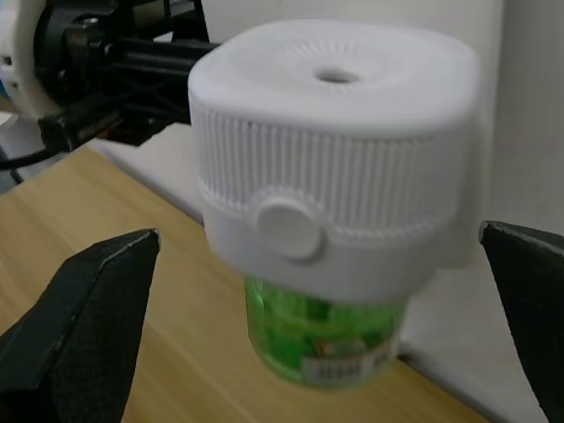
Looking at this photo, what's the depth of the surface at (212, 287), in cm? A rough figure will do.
About 42 centimetres.
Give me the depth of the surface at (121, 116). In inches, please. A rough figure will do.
About 7 inches.
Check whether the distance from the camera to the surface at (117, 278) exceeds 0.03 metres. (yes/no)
Yes.
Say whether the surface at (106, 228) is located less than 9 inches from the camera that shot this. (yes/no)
No.
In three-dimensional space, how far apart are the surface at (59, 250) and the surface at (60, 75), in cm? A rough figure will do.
About 36 centimetres.
